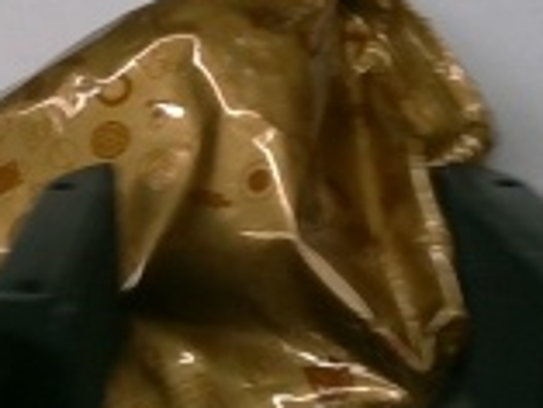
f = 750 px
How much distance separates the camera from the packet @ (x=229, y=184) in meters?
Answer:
Around 0.089 m.
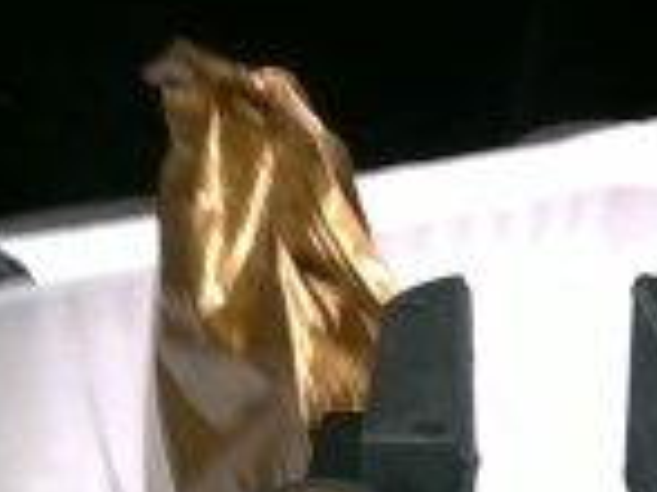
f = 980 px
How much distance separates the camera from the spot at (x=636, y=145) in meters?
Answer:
Around 0.500 m.
